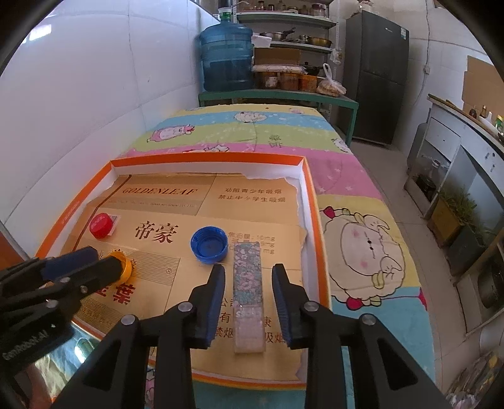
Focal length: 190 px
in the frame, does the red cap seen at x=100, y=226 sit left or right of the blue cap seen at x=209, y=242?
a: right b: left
b
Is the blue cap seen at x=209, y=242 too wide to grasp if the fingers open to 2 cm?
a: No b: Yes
b
